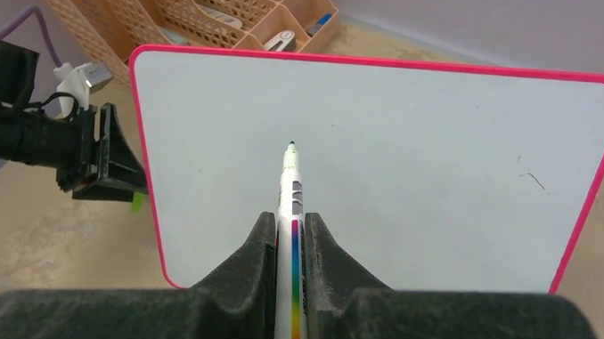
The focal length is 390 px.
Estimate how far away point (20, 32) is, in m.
0.608
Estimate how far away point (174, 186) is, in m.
0.418
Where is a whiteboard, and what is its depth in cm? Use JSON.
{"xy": [454, 152], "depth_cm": 32.3}
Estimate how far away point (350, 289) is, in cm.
7.8
